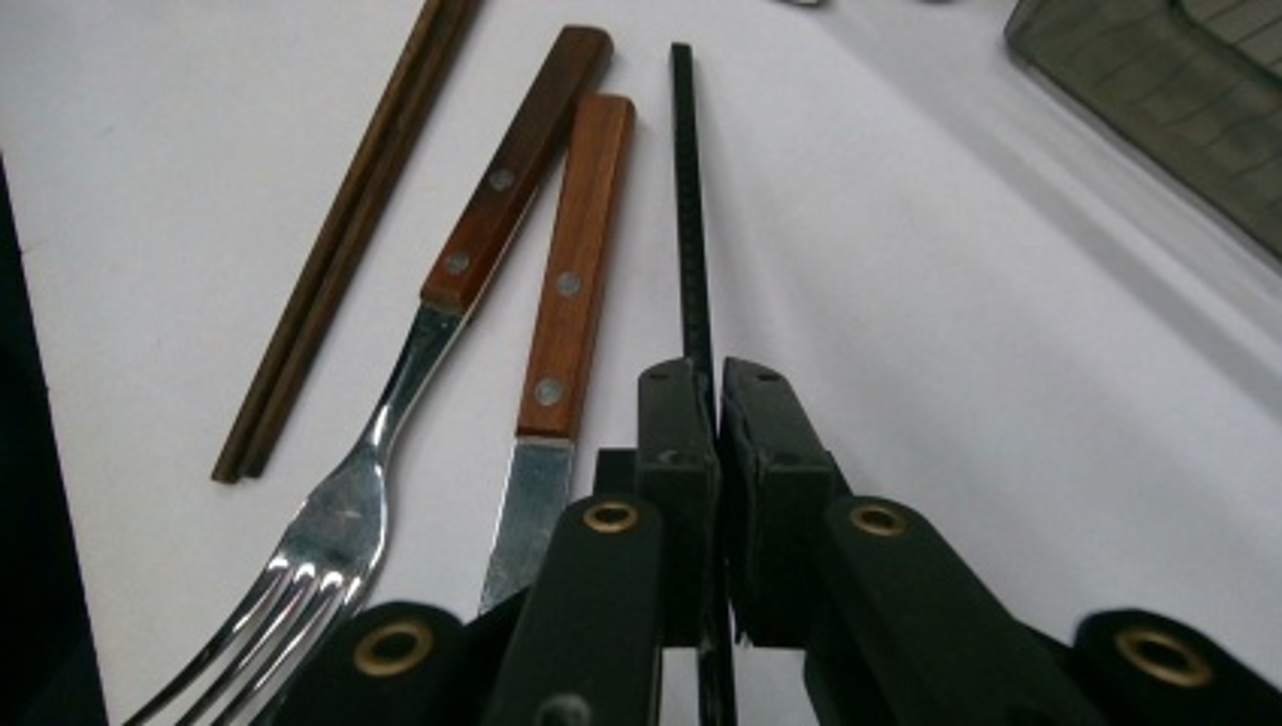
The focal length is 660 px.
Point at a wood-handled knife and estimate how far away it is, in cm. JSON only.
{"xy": [557, 370], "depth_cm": 14.3}
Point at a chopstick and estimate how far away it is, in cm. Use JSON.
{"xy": [421, 68], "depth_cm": 20.0}
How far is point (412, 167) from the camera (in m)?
0.186
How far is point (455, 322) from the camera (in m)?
0.157
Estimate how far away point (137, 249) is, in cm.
18.3
